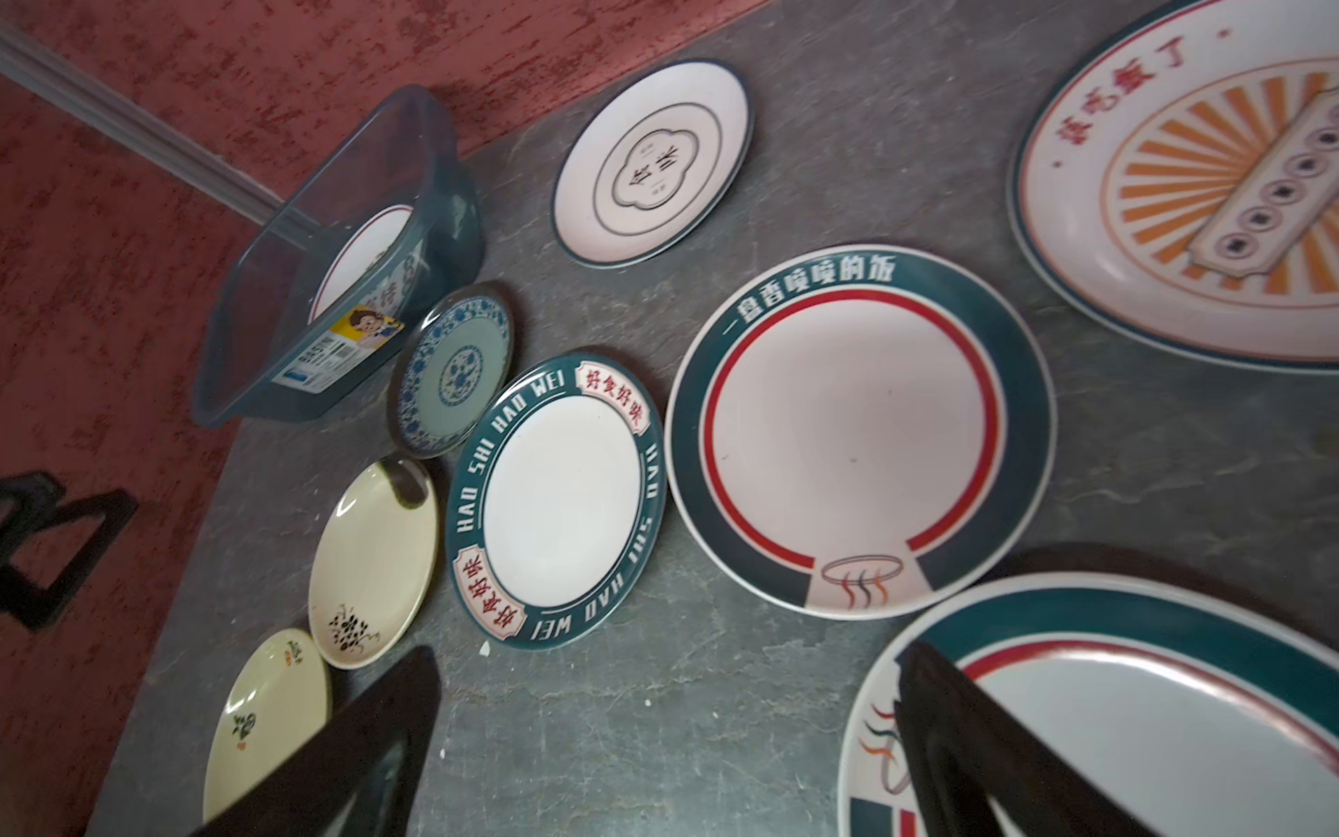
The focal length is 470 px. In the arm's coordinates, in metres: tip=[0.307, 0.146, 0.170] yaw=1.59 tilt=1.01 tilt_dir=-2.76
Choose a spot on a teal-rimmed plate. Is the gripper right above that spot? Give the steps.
Teal-rimmed plate: pixel (862, 402)
Where the gripper would land: (823, 655)
Offset right in the image ≈ 0.038 m
Offset up in the image ≈ 0.111 m
Image right, in the arm's axes = (cos(yaw), sin(yaw)) = (cos(1.59), sin(1.59)) = (-0.019, 1.000)
Image up, in the arm's axes = (-sin(yaw), cos(yaw)) = (-1.000, -0.019)
Move = offset right * image right + offset up * image up = 0.038 * (-0.019, 1.000) + 0.111 * (-1.000, -0.019) = (-0.112, 0.036) m
New position = tip + move = (0.307, 0.146) + (-0.112, 0.036) = (0.195, 0.182) m
Length of the move = sqrt((-0.112)^2 + 0.036^2) = 0.118 m
Lined up (within 0.02 m)? 0.118 >= 0.02, so no
